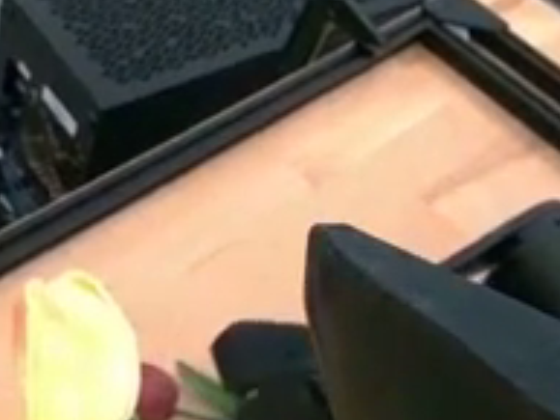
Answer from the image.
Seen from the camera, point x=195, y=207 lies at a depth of 69 centimeters.
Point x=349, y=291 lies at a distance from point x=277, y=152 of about 66 centimeters.
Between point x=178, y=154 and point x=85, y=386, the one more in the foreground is point x=85, y=386.
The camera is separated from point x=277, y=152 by 75 centimeters.
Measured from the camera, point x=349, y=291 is 10 centimeters away.
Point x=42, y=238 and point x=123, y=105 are 54 centimeters apart.
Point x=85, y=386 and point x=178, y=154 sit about 49 centimeters from each other.
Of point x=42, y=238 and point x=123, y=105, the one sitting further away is point x=123, y=105.
